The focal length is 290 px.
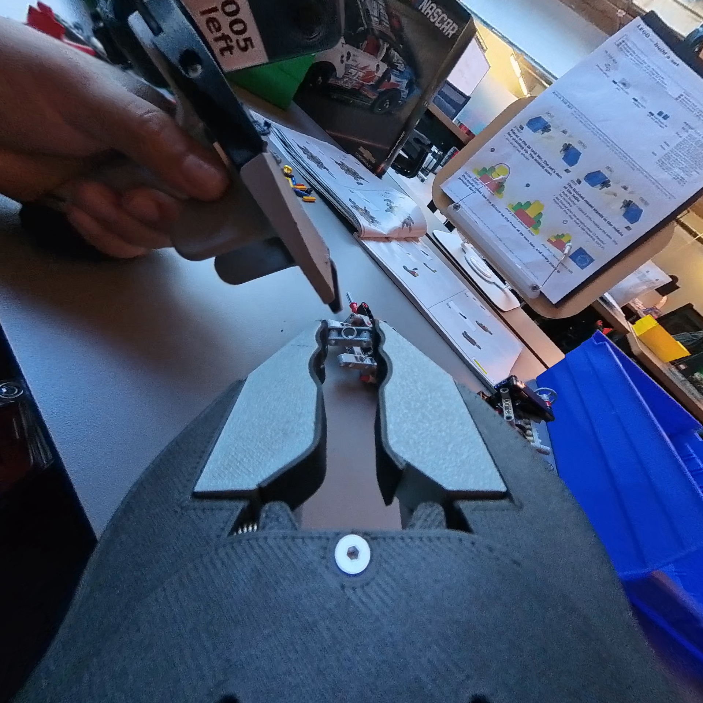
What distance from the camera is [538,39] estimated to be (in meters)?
4.920

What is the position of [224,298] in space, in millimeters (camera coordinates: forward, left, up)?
(208, 90, 37)

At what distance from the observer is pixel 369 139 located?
1.923 feet

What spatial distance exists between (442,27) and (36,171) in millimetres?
620

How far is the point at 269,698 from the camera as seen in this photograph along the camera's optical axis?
0.120 ft

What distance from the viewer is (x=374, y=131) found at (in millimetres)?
578

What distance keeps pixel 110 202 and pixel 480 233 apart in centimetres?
50.9

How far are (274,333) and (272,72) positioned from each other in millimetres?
518

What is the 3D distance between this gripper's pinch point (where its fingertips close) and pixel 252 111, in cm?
46.9

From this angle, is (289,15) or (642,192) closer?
(289,15)

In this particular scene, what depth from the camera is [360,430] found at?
206 millimetres

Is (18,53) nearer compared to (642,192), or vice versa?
(18,53)

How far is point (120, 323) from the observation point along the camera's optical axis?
0.521 feet

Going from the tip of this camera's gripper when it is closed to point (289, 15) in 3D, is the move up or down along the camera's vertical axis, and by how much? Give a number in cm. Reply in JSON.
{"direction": "up", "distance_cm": 16.4}

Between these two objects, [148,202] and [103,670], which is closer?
[103,670]

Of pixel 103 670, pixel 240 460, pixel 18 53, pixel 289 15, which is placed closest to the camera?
pixel 103 670

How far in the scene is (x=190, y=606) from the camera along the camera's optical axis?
1.72 inches

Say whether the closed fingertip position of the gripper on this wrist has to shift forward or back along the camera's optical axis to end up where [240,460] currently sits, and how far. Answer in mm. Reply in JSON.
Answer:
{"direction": "back", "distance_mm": 83}

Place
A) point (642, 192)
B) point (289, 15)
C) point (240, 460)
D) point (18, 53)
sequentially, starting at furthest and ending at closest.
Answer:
point (642, 192) > point (289, 15) > point (18, 53) > point (240, 460)

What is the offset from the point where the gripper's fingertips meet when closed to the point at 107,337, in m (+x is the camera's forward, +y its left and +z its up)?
(-0.002, 0.124, -0.007)

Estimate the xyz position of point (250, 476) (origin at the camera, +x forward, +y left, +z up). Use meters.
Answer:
(0.066, 0.023, -0.028)

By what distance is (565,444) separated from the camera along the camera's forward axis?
335mm

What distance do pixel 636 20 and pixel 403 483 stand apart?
2.854ft

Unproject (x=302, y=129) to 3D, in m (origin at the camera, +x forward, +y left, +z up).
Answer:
(0.536, 0.088, 0.404)

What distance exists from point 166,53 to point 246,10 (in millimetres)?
76

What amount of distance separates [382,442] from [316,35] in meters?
0.224

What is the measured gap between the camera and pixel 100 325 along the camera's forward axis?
15.2cm
